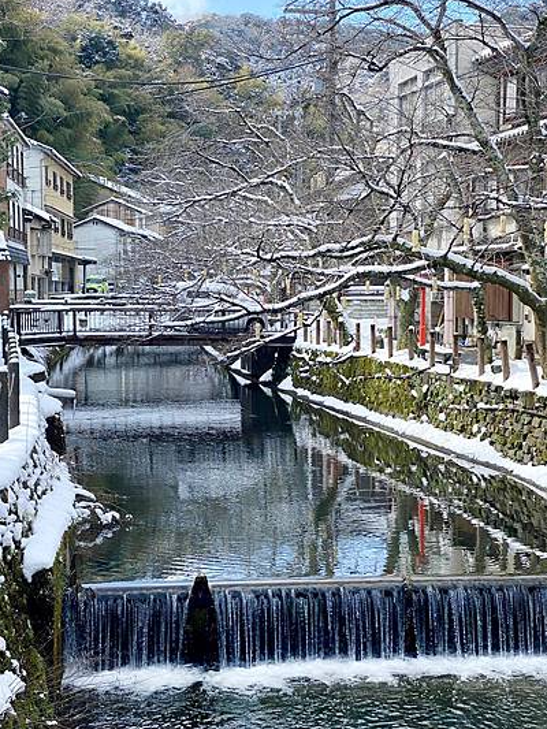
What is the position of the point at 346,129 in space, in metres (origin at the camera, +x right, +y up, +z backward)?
(1.91, 6.15, -26.80)

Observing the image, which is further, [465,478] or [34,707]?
[465,478]

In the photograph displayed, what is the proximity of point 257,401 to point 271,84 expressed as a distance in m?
26.4

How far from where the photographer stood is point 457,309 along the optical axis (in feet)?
107

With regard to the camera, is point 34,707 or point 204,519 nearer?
point 34,707

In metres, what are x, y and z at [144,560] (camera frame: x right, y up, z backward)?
(-1.82, -2.75, -14.51)

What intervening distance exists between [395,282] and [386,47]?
30.0ft

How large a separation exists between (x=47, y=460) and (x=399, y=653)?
19.1 ft

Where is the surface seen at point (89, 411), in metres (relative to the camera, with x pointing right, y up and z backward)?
(-5.81, -1.47, -32.52)

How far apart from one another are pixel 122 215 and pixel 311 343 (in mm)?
31509

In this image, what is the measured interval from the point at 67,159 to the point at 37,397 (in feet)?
161

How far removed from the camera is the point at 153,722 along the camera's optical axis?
10.1 meters

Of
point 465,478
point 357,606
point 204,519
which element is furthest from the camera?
point 465,478

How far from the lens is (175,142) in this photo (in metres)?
37.3

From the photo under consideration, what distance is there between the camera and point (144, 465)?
22.8 meters

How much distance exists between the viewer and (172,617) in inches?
469

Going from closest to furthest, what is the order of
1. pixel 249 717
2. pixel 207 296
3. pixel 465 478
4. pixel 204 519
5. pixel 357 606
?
pixel 249 717, pixel 357 606, pixel 204 519, pixel 465 478, pixel 207 296

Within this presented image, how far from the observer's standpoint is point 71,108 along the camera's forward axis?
6218cm

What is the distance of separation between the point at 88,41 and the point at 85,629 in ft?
212

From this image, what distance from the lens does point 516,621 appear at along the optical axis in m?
12.0

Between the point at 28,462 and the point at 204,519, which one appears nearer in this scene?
the point at 28,462

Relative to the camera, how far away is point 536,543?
49.9 ft

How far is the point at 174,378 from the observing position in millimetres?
45980
